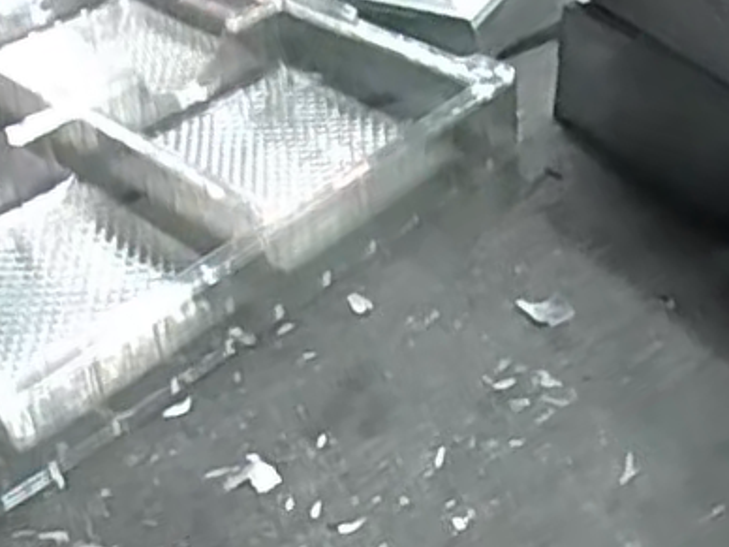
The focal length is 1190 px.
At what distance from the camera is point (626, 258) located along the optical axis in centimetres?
56.6

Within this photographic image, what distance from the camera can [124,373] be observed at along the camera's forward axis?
49.9 cm

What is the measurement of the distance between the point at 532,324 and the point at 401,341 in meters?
0.057

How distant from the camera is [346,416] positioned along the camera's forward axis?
1.601ft

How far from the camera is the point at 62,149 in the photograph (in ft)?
2.063

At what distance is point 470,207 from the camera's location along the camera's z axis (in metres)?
0.590

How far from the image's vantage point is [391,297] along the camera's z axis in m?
0.544

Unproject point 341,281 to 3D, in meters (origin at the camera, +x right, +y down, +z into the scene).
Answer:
(-0.011, 0.003, 0.547)

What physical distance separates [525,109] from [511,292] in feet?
0.499

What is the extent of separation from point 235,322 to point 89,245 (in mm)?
87

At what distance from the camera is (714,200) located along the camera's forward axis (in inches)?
21.82

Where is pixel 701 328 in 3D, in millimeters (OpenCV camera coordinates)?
(142, 22, 529)

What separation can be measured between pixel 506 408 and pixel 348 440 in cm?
6.5

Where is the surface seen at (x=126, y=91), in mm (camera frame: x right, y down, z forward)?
(-124, -95, 610)

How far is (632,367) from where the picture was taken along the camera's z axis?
0.509m

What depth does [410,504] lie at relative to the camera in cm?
45.5
